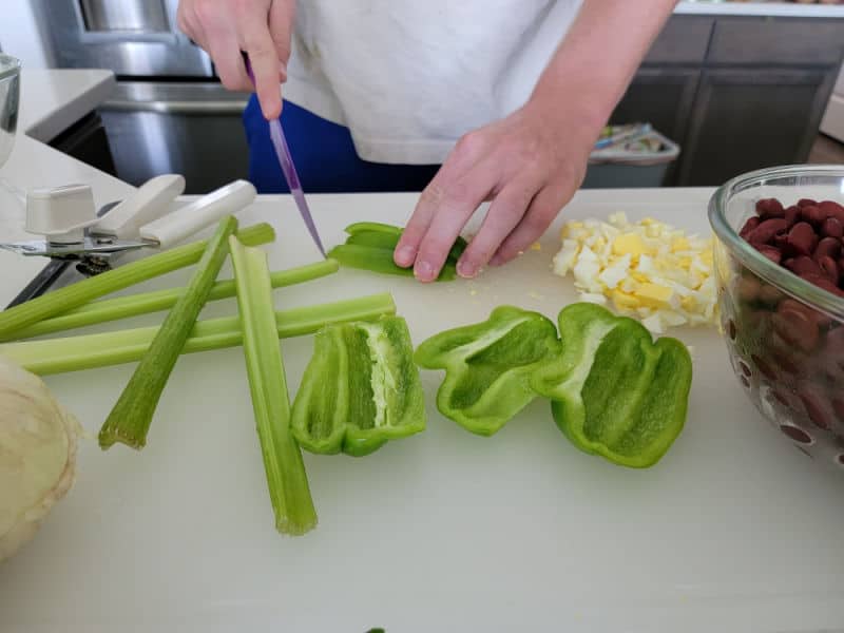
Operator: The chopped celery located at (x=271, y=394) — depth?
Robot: 43.7 centimetres
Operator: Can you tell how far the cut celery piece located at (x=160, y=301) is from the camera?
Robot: 50.7 centimetres
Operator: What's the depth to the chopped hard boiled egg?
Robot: 53.6 centimetres
